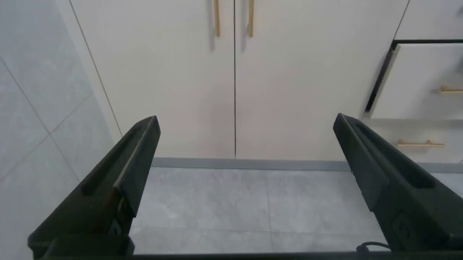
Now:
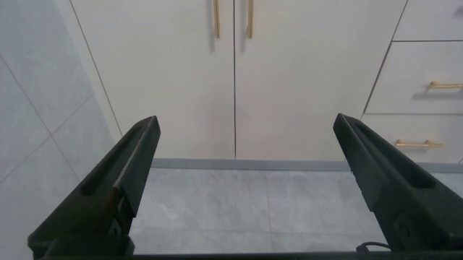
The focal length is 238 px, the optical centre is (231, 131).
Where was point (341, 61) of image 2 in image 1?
[342, 60]
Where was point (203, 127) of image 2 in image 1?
[203, 126]
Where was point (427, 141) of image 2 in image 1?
[428, 141]
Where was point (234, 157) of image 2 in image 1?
[234, 157]
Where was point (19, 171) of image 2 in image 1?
[18, 171]
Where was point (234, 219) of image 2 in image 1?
[234, 218]
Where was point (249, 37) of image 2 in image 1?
[250, 36]
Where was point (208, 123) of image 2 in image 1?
[208, 123]
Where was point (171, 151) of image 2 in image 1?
[172, 150]
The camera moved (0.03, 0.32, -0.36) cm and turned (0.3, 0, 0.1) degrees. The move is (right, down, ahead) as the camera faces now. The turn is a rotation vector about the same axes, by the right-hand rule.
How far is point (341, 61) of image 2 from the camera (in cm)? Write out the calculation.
Same point in image 1: (342, 60)
Lens distortion: small
With the camera's turn undone = (342, 60) rotated by (-0.3, 0, -0.1) degrees = (342, 61)
Shift in x = 342 - 341 = 1 px, too small to triangulate
Depth by eye ~ 65.3 cm
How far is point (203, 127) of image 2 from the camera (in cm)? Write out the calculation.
Same point in image 1: (203, 126)
Lens distortion: small
With the camera's turn undone = (203, 126) rotated by (-0.3, 0, -0.1) degrees = (203, 127)
Shift in x = 203 - 203 = 0 px, too small to triangulate
Depth by eye ~ 81.8 cm
